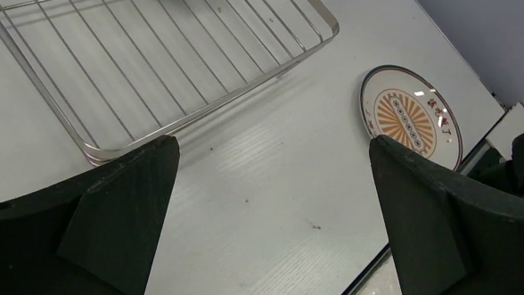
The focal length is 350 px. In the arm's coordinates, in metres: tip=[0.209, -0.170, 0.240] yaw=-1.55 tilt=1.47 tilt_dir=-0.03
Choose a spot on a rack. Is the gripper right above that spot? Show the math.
Rack: pixel (131, 57)
Going straight down, the gripper lands at: (177, 238)
Gap right in the image ≈ -0.082 m
Gap up in the image ≈ 0.188 m
Image right, in the arm's axes = (cos(yaw), sin(yaw)) = (cos(-1.55), sin(-1.55)) = (0.021, -1.000)
Image up, in the arm's axes = (-sin(yaw), cos(yaw)) = (1.000, 0.021)
Move = gap right * image right + gap up * image up = -0.082 * (0.021, -1.000) + 0.188 * (1.000, 0.021) = (0.186, 0.086) m
Goal = tip + move = (0.209, -0.170) + (0.186, 0.086) = (0.395, -0.084) m
Distance to move = sqrt(0.186^2 + 0.086^2) = 0.205 m
Lined up (within 0.02 m)? 0.205 >= 0.02, so no
